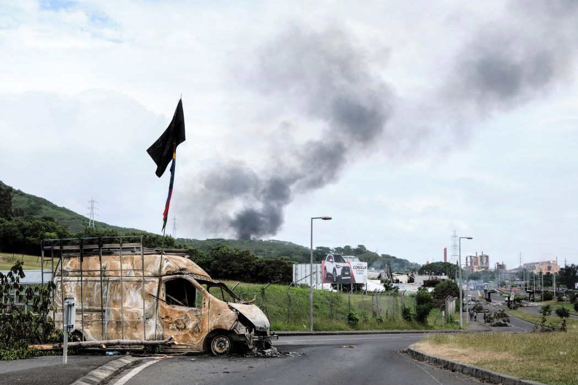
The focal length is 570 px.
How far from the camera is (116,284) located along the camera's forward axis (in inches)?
588

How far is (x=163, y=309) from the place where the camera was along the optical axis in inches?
577

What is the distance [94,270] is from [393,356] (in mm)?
8764

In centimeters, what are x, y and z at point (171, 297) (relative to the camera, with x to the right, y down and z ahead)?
(-308, 275, 1493)

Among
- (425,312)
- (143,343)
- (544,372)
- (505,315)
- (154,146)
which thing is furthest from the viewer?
(505,315)

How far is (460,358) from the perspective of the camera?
14064 millimetres

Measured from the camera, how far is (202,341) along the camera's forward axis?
47.5 feet

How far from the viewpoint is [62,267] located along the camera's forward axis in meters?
15.3

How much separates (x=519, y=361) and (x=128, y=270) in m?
9.82

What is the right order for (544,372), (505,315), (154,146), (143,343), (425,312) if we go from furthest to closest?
(505,315), (425,312), (154,146), (143,343), (544,372)

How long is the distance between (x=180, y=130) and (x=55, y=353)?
728 centimetres

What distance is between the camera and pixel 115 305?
14.8 metres

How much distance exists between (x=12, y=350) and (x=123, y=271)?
334 cm

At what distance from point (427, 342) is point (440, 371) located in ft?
23.7

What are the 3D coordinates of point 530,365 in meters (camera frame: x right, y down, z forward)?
(5.13, 3.67, 12.11)

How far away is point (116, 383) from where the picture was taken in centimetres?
953

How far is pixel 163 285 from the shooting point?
14825 millimetres

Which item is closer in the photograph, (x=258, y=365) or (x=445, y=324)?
(x=258, y=365)

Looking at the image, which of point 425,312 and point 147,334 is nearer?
point 147,334

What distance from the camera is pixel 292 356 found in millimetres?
15218

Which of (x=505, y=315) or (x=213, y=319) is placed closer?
(x=213, y=319)

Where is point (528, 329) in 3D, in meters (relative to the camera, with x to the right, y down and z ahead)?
(22.31, 12.75, 53.27)

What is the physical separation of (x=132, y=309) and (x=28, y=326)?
2.47 m
